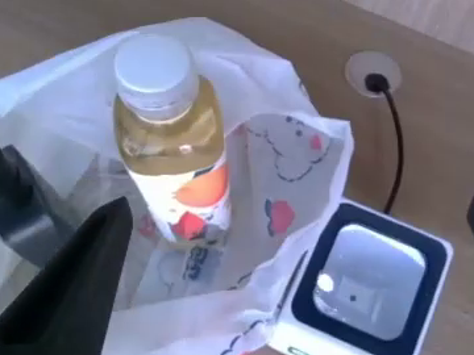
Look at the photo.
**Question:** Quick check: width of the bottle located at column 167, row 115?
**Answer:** about 0.057 metres

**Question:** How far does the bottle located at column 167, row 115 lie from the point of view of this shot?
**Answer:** about 0.219 metres

